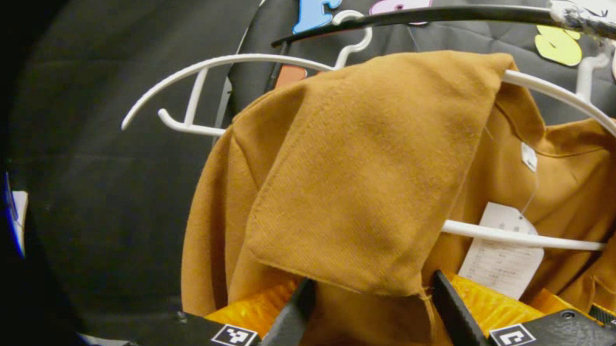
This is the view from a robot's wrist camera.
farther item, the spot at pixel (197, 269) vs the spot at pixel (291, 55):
the spot at pixel (291, 55)
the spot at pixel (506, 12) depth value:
9.3 cm
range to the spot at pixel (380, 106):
7.7 cm
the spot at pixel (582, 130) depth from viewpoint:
7.9 cm
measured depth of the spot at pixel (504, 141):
9.9 cm
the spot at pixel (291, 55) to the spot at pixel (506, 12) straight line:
77.3 cm
